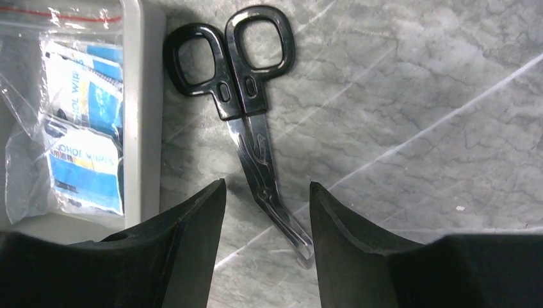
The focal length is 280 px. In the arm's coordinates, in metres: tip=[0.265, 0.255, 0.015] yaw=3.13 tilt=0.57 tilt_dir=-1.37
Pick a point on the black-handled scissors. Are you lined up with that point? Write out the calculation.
Black-handled scissors: pixel (247, 108)
Going straight down, the gripper lands at: (267, 184)
Gap right in the image ≈ -0.009 m
Gap up in the image ≈ 0.042 m
Image right, in the arm's axes = (cos(yaw), sin(yaw)) = (cos(3.13), sin(3.13)) = (-1.000, 0.012)
Image up, in the arm's axes = (-sin(yaw), cos(yaw)) = (-0.012, -1.000)
Move = gap right × image right + gap up × image up = -0.009 × (-1.000, 0.012) + 0.042 × (-0.012, -1.000) = (0.008, -0.042) m
Target = tip + move = (0.265, 0.255) + (0.008, -0.042) = (0.273, 0.213) m
Distance to move = √(0.008² + (-0.042)²) = 0.043 m
Lined up (within 0.02 m)? 0.043 ≥ 0.02, so no
